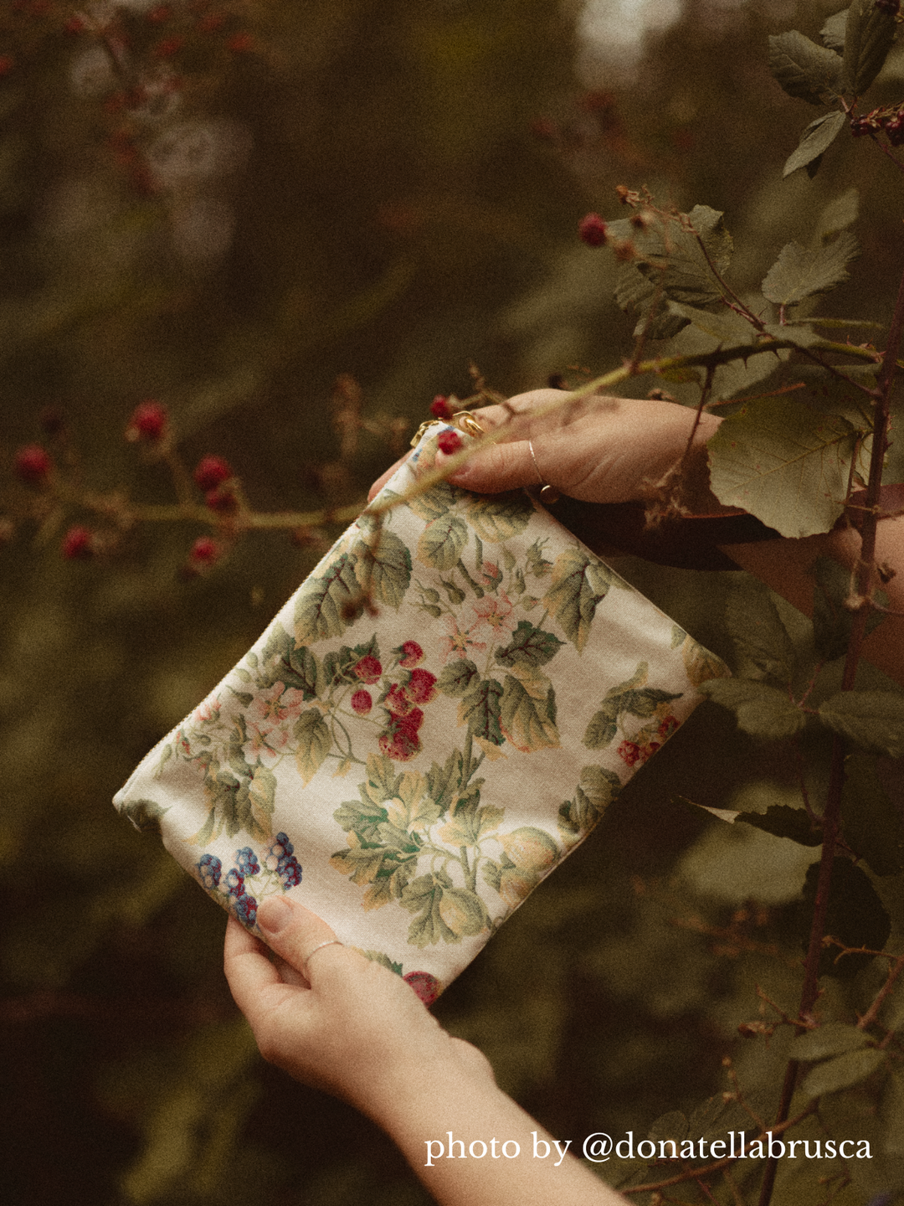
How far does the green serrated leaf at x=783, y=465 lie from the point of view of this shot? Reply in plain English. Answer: Roughly 40.1 cm from the viewpoint.
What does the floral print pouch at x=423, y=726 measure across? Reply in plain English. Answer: Close to 23.9 cm.
